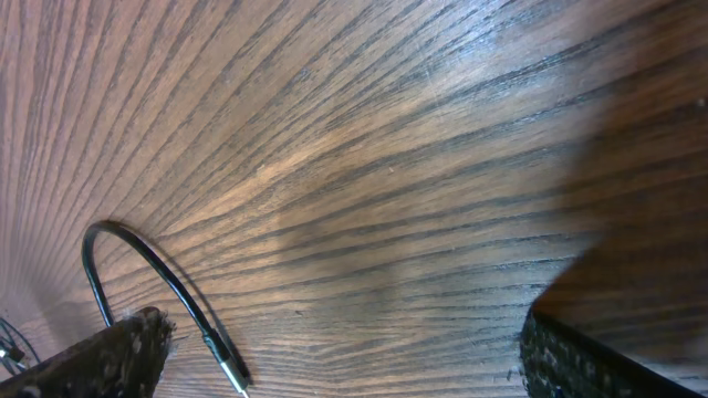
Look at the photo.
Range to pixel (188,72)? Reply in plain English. Close to 12.3 cm.
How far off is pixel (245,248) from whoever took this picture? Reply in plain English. 14.7 cm, roughly.
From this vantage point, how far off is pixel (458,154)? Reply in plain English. I'd say 8.8 cm.
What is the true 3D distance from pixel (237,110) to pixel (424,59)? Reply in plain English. roughly 6.5 cm
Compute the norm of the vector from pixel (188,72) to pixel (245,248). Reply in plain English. I'd say 7.0 cm.
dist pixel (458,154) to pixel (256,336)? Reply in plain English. It's about 13.5 cm.
